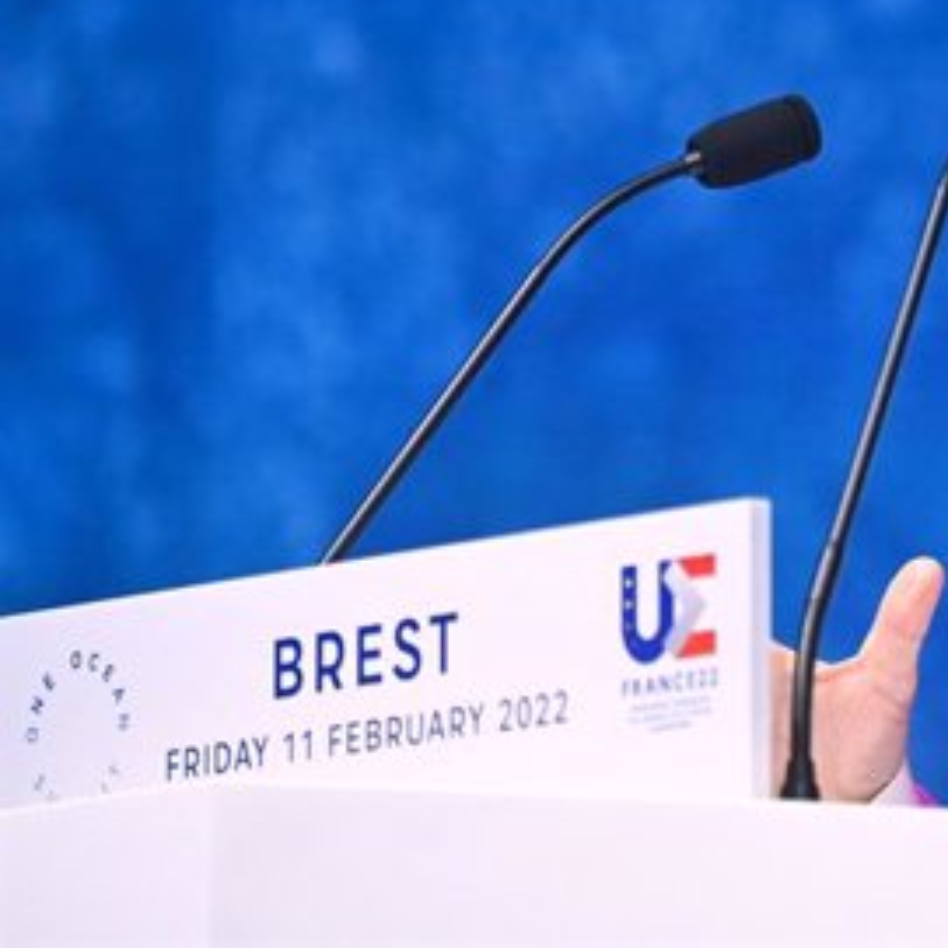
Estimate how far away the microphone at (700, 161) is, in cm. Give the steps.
Edge pixels: (317, 562), (821, 129)
Real size parallel to the image plane ≈ 23.1 cm
Size in the image = √((821 - 317)² + (562 - 129)²) = 664 px
Focal length ≈ 14260 px
Depth = focal length × real size / size in the image = 14260 × 23.1 / 664 = 496.1 cm
